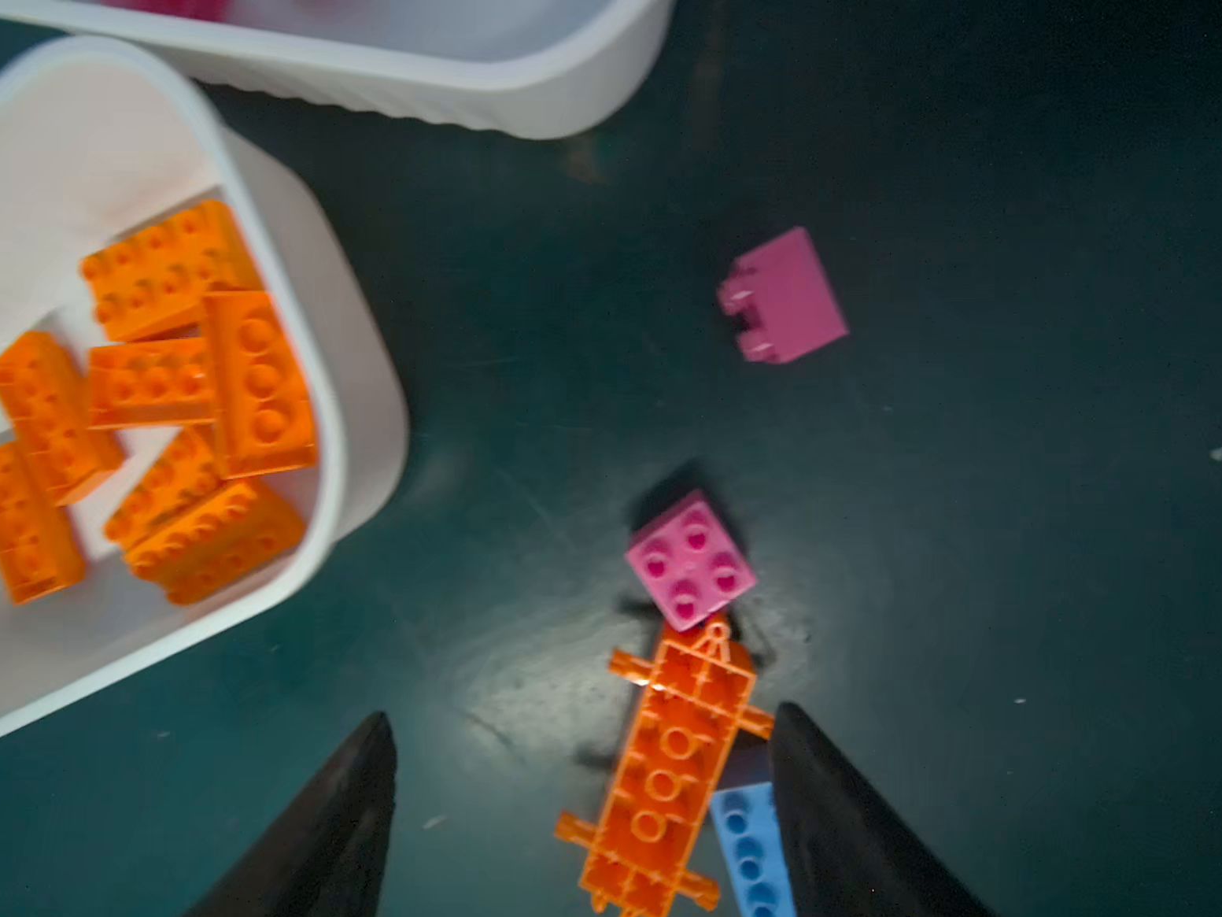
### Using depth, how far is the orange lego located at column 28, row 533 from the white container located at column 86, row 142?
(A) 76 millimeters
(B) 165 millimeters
(B) 165 millimeters

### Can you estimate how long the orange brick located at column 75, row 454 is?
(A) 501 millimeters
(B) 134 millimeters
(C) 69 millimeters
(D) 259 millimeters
(C) 69 millimeters

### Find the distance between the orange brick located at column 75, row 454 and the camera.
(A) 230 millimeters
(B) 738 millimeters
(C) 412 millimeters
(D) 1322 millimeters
(A) 230 millimeters

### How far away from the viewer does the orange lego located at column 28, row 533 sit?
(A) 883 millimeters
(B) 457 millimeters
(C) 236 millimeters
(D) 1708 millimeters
(C) 236 millimeters

